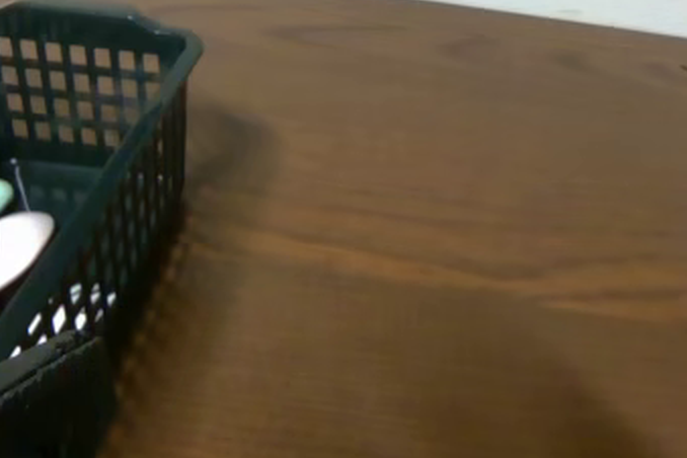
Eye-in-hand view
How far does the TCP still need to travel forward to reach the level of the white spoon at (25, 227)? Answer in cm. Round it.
Roughly 19cm ahead of the tips.
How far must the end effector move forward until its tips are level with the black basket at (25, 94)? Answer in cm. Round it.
I'd say 24cm.
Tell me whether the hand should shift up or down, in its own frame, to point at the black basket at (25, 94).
It's down.
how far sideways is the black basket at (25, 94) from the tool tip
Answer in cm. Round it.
Roughly 20cm left.
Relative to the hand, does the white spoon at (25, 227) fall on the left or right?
For the white spoon at (25, 227), it's left.
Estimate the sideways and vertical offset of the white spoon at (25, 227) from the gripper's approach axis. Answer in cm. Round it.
Shift 18cm left and 9cm down.
